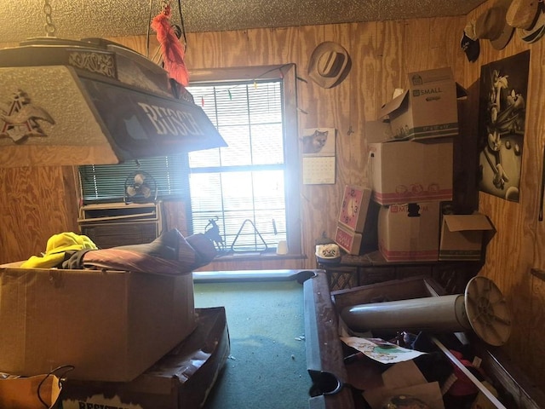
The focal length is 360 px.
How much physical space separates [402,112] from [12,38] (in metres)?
3.11

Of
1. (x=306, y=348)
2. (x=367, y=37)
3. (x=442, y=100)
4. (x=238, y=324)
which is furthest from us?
(x=367, y=37)

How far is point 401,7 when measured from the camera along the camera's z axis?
8.56 feet

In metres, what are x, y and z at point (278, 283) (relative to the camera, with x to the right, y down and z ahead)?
(0.03, 0.47, 2.20)

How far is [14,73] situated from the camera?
785 millimetres

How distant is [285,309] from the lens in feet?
5.99

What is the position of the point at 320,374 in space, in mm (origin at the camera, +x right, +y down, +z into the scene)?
(152, 538, 1154)

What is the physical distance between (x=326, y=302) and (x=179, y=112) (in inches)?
41.5

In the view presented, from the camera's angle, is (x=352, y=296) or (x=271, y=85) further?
(x=271, y=85)

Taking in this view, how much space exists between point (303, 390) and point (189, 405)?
373 mm

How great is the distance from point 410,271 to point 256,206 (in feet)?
4.65

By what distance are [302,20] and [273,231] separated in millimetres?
1748

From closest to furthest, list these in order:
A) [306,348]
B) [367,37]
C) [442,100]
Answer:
[306,348], [442,100], [367,37]

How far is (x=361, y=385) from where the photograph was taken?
1308 mm

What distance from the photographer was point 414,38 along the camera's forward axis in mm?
2877

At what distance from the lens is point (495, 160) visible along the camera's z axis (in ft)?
7.82

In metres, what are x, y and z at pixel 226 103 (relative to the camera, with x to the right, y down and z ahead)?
(-0.39, -0.86, 3.12)

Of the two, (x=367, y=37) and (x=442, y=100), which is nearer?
(x=442, y=100)

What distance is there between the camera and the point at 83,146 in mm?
732

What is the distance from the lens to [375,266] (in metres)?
2.48

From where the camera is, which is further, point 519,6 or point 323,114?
point 323,114

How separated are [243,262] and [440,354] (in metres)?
2.08

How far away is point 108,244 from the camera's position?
3100 millimetres
